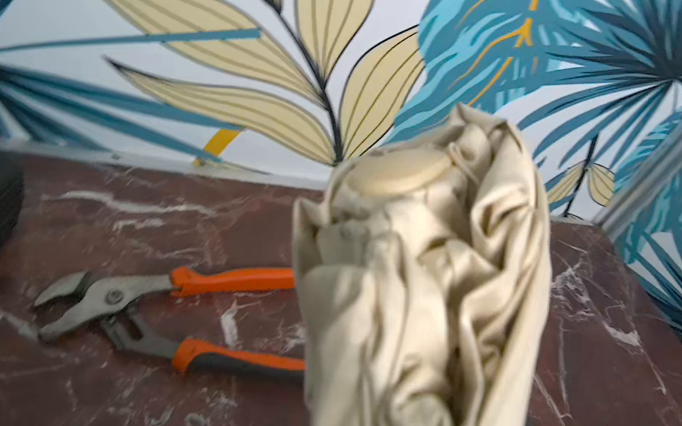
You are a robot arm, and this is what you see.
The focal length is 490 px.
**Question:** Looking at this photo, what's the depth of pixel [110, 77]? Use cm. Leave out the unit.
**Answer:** 47.1

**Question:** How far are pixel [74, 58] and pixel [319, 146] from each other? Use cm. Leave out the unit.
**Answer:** 24.3

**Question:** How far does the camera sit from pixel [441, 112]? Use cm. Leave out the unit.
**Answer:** 58.7

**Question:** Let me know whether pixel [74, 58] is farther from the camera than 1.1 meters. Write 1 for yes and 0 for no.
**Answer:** 0

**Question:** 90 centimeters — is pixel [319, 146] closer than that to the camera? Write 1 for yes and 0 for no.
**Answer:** 1

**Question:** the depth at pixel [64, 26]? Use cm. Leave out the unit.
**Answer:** 43.1

